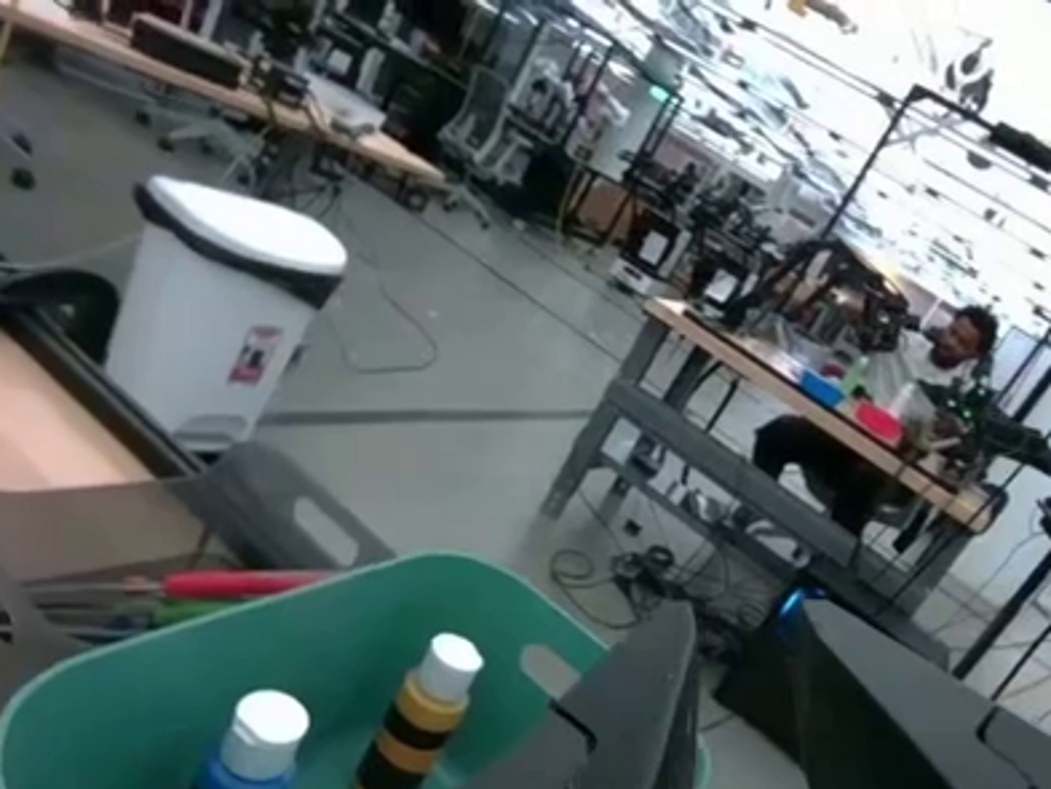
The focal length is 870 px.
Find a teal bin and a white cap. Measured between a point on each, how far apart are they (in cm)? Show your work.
Teal bin: at (108, 731), depth ≈ 29.8 cm
White cap: at (268, 723), depth ≈ 32.3 cm
Difference across the image ≈ 4.5 cm
Depth difference = 32.3 - 29.8 = 2.5 cm
Total distance = √(difference across the image² + depth difference²) = √(4.5² + 2.5²) = 5.1 cm
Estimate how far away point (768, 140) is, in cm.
463.6
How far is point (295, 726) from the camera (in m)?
0.330
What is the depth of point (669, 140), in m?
4.883
